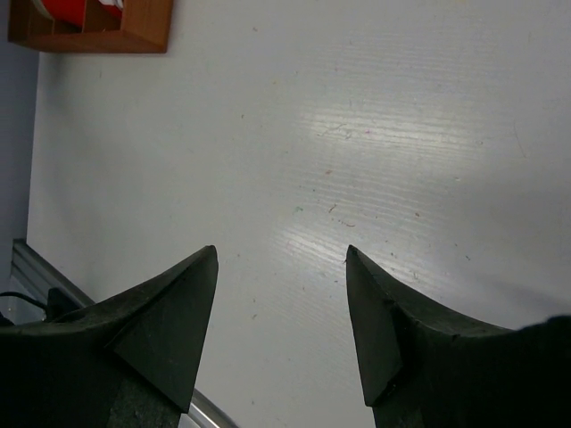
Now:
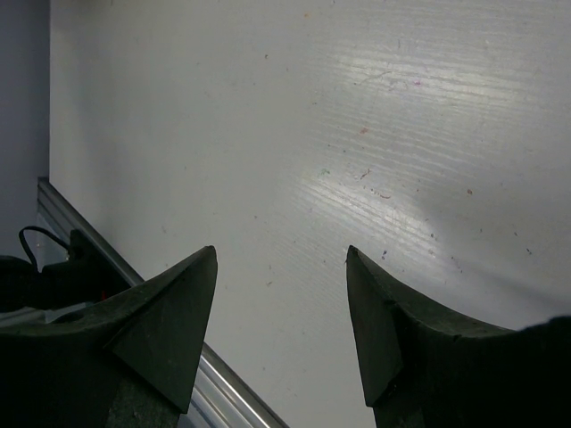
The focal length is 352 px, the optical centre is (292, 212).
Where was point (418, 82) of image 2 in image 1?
[368, 131]
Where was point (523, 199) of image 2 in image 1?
[457, 216]
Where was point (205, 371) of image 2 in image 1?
[193, 416]
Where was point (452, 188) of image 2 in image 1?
[403, 213]
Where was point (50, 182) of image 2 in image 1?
[27, 243]
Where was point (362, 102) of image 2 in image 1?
[325, 149]
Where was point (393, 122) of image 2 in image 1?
[352, 163]
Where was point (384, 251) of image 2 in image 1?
hidden
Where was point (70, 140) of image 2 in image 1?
[52, 200]
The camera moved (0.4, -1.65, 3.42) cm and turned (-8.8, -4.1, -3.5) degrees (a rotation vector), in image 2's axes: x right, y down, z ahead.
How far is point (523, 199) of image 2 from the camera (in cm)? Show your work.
In image 1: (457, 216)
Lens distortion: small
Corrected for the turn = (457, 216) rotated by (8.8, 4.1, 3.5) degrees = (491, 172)
Parallax in x = 491 − 523 = -32 px
Pixels from centre = 491 − 292 = 199 px
Depth = (focal length × move right − pixels from centre × move ahead) ÷ parallax = (352 × 0.4 − 199 × 3.42) ÷ (-32) = (140.8 − 680.58) ÷ (-32) = -539.78 ÷ (-32) = 16.9 cm
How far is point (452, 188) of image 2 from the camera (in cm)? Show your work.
In image 1: (403, 213)
Lens distortion: small
Corrected for the turn = (403, 213) rotated by (8.8, 4.1, 3.5) degrees = (434, 166)
Parallax in y = 166 − 188 = -22 px
Pixels from centre = 166 − 212 = -46 px
Depth = (focal length × move down − pixels from centre × move ahead) ÷ parallax = (352 × (-1.65) − (-46) × 3.42) ÷ (-22) = (-580.8 − (-157.32)) ÷ (-22) = -423.48 ÷ (-22) = 19.2 cm
